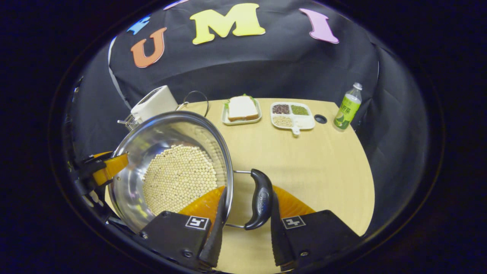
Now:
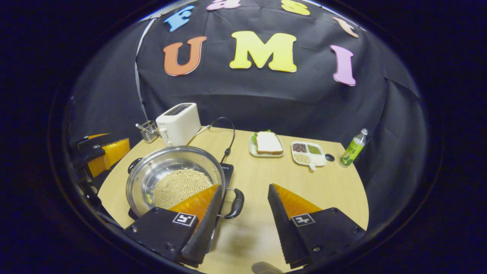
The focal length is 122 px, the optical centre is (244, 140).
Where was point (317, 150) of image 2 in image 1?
[304, 111]
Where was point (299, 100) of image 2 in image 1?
[275, 60]
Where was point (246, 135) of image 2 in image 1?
[219, 104]
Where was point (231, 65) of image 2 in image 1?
[194, 42]
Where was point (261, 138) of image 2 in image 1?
[233, 103]
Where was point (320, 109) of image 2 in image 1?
[302, 68]
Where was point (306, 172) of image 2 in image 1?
[289, 138]
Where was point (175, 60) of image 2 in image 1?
[143, 54]
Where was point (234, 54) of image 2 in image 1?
[196, 32]
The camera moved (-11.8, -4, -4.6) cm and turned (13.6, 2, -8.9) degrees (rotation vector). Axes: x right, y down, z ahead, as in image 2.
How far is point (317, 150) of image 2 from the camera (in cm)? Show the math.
Match in image 1: (304, 111)
Lens distortion: too large to triangulate
Depth by eye ≈ 50.7 cm
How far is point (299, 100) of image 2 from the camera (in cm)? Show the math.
Match in image 1: (275, 60)
Lens distortion: too large to triangulate
Depth by eye ≈ 61.2 cm
